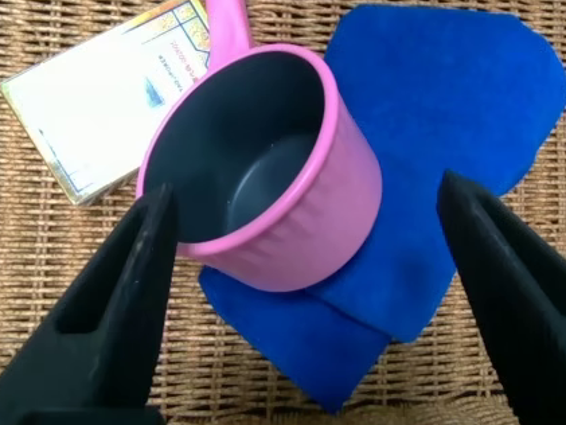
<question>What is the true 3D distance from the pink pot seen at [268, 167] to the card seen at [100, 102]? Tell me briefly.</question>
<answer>Around 8.3 cm.</answer>
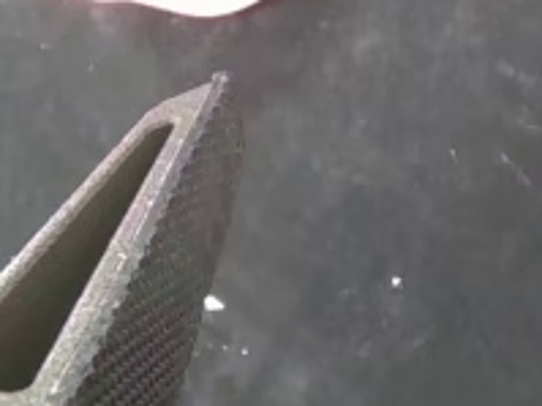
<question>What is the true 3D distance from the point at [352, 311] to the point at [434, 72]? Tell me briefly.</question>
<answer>Around 8.4 cm.</answer>
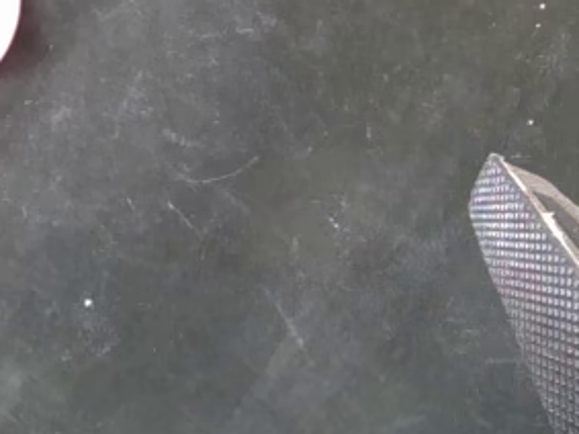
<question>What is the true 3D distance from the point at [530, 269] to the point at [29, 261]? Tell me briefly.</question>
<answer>Around 21.9 cm.</answer>
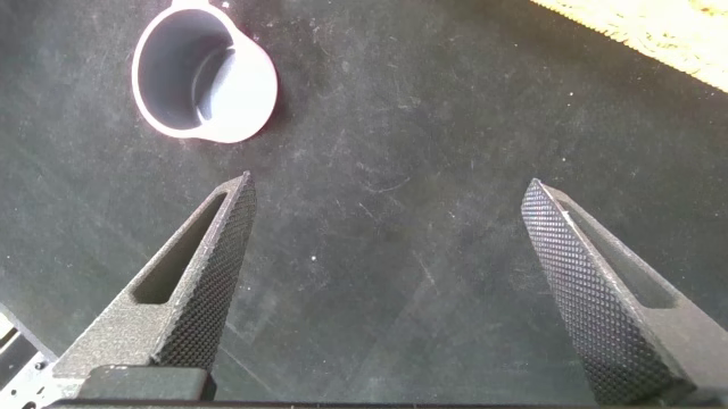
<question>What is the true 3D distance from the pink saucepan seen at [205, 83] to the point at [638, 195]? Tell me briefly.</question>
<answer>Around 31.8 cm.</answer>
